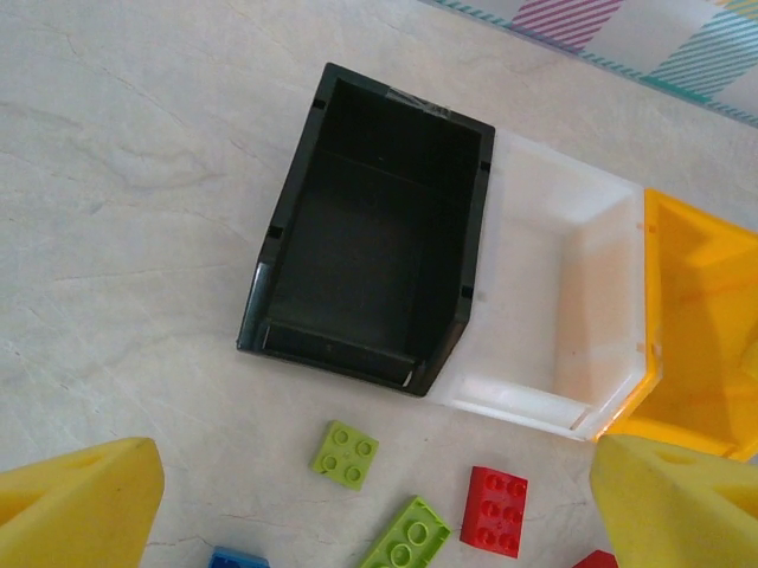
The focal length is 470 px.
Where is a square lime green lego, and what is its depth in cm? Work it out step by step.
Pixel: (346, 453)
Endpoints: (333, 480), (356, 430)
Size in pixels = sqrt((356 - 333)^2 + (480 - 430)^2) = 55 px
Physical size ≈ 3.2 cm
Depth = focal length * physical size / size in pixels = 470 * 3.2 / 55 = 27.3 cm
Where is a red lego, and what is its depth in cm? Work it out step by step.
Pixel: (496, 510)
Endpoints: (466, 506), (523, 516)
Size in pixels = sqrt((523 - 466)^2 + (516 - 506)^2) = 58 px
Physical size ≈ 3.6 cm
Depth = focal length * physical size / size in pixels = 470 * 3.6 / 58 = 29.2 cm
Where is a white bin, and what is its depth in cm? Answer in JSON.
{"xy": [557, 296], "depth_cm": 37.9}
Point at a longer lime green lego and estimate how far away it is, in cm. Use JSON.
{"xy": [406, 539], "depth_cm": 28.3}
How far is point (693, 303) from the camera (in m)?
0.374
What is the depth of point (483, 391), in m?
0.290
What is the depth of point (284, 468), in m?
0.286
